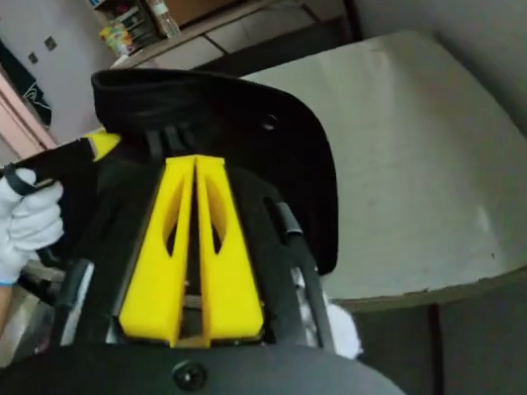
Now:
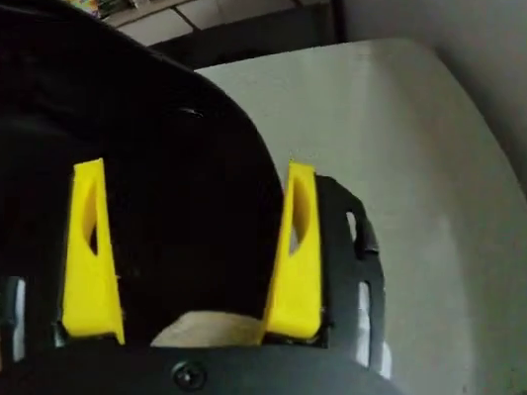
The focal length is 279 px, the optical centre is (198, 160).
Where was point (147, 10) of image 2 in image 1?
[179, 39]
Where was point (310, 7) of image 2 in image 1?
[328, 22]
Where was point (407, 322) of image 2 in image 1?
[420, 252]
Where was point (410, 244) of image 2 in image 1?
[416, 192]
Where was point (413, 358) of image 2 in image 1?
[429, 282]
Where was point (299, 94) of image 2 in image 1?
[317, 93]
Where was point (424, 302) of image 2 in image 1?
[433, 236]
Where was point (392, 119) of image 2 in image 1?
[395, 101]
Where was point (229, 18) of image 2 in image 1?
[255, 41]
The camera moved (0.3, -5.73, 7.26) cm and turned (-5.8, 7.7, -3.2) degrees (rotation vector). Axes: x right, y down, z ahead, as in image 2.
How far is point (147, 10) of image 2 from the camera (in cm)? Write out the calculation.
In image 1: (179, 39)
Lens distortion: too large to triangulate
Depth ~ 128.2 cm
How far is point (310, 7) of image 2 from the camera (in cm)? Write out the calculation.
In image 1: (328, 22)
Lens distortion: too large to triangulate
Depth ~ 109.8 cm
